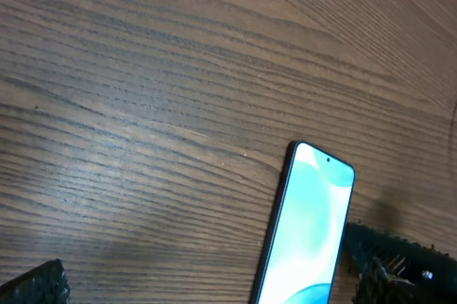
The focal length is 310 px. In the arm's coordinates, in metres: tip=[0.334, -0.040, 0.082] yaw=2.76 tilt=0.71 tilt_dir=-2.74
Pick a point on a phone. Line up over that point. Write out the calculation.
Phone: pixel (303, 240)
Spot straight below the gripper: (131, 232)
Offset right in the picture ≈ 0.129 m
Offset up in the picture ≈ -0.016 m
Picture right, in the arm's axes = (cos(yaw), sin(yaw)) = (cos(2.76), sin(2.76)) = (-0.928, 0.372)
Picture up, in the arm's axes = (-sin(yaw), cos(yaw)) = (-0.372, -0.928)
Move = offset right · picture right + offset up · picture up = 0.129 · (-0.928, 0.372) + (-0.016) · (-0.372, -0.928) = (-0.114, 0.063) m
Goal = tip + move = (0.334, -0.040) + (-0.114, 0.063) = (0.220, 0.023) m
Distance to move = √((-0.114)² + 0.063²) = 0.130 m
Lined up already (within 0.02 m)? 0.130 ≥ 0.02, so no
